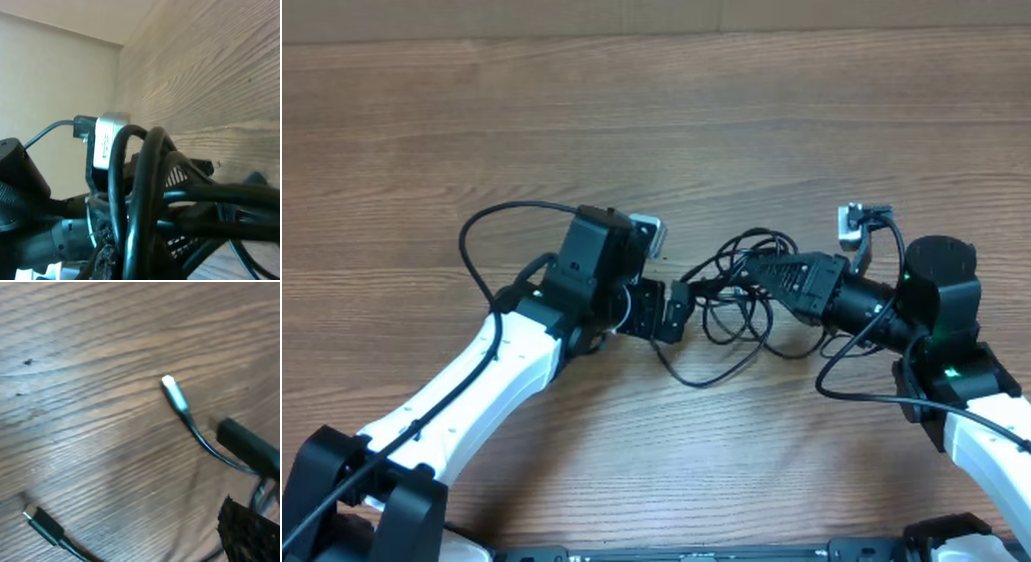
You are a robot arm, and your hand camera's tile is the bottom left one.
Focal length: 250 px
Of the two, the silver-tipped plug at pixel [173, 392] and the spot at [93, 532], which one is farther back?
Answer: The silver-tipped plug at pixel [173, 392] lies farther out.
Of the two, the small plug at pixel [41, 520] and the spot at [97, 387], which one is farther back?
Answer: The spot at [97, 387] lies farther out.
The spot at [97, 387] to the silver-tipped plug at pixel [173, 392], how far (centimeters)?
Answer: Roughly 6.3 centimeters.
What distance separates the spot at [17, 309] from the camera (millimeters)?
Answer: The spot at [17, 309] sits about 156 millimeters away.
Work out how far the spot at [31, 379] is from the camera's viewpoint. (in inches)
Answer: 6.2 inches.
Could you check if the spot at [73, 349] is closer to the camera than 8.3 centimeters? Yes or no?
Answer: No
